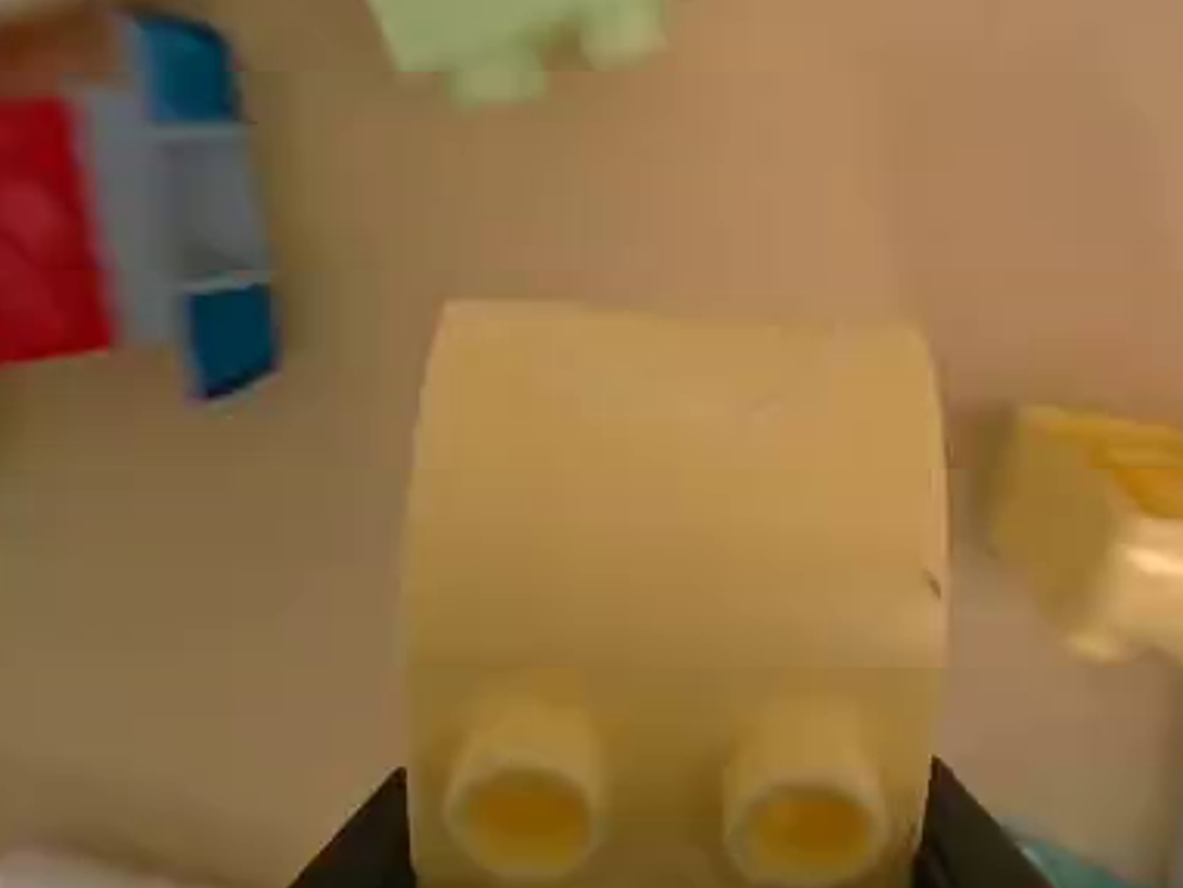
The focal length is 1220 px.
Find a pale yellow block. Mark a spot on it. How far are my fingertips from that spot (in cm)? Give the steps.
Where the fingertips would meet: at (663, 821), depth ≈ 9.5 cm
Pale yellow block: at (675, 554), depth ≈ 7.5 cm
Forward = object depth − fingertip depth = 7.5 − 9.5 = -2.0 cm
Right of the fingertips ≈ 0.1 cm
Down from the fingertips ≈ -2.4 cm
Total distance = √(forward² + right² + down²) = √((-2.0)² + 0.1² + (-2.4)²) = 3.1 cm
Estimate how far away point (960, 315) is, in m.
0.172
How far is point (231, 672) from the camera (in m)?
0.191
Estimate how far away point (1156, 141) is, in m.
0.165
